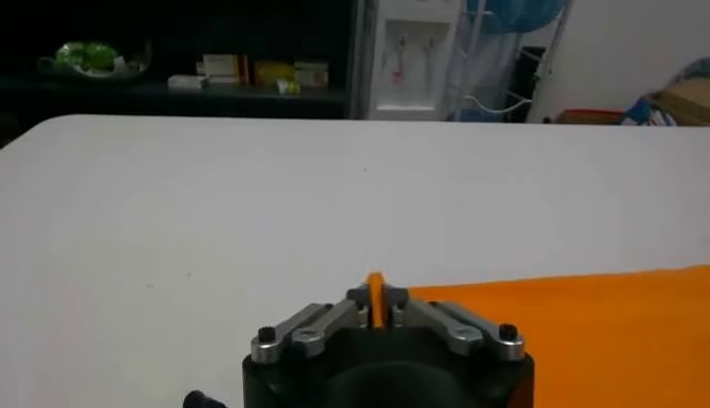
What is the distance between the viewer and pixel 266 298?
8.58 inches

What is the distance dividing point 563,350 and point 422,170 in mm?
193

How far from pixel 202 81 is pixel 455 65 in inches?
44.68

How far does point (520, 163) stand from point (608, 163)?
108 millimetres

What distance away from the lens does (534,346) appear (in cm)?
23.5

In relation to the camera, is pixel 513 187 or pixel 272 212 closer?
pixel 272 212

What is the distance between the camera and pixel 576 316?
22.2 cm

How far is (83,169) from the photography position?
0.313 meters

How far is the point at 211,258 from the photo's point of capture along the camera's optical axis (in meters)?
0.240

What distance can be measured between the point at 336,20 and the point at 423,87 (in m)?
0.502

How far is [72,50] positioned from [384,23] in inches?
44.80

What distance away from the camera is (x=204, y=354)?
187mm

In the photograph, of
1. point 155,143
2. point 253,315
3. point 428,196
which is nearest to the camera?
point 253,315

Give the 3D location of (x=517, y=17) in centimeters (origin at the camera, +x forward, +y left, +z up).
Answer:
(129.9, -57.7, 67.9)

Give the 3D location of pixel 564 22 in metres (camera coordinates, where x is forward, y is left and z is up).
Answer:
(1.355, -0.778, 0.688)

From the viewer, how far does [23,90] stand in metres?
1.337

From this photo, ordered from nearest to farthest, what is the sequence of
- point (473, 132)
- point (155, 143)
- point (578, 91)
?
point (155, 143) → point (473, 132) → point (578, 91)

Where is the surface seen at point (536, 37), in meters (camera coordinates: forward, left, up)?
(1.710, -0.849, 0.799)

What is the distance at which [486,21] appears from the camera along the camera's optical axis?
1425mm

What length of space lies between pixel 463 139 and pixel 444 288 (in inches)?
9.53

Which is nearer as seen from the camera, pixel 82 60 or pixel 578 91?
pixel 82 60

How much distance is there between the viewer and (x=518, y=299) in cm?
23.4

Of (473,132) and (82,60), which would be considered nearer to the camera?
(473,132)
